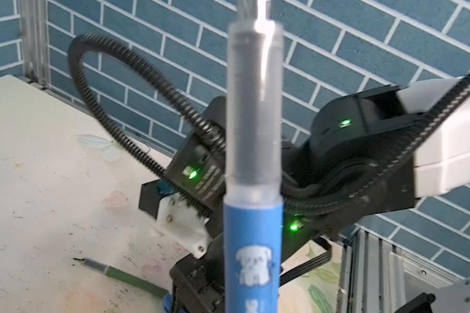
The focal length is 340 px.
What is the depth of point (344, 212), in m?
0.215
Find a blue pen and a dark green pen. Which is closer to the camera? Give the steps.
Blue pen: at (255, 43), depth ≈ 5.7 cm
Dark green pen: at (110, 271), depth ≈ 42.8 cm
Comparison: 5.7 < 42.8
Closer to the camera: blue pen
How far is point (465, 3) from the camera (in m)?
0.453
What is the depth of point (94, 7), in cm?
61.1
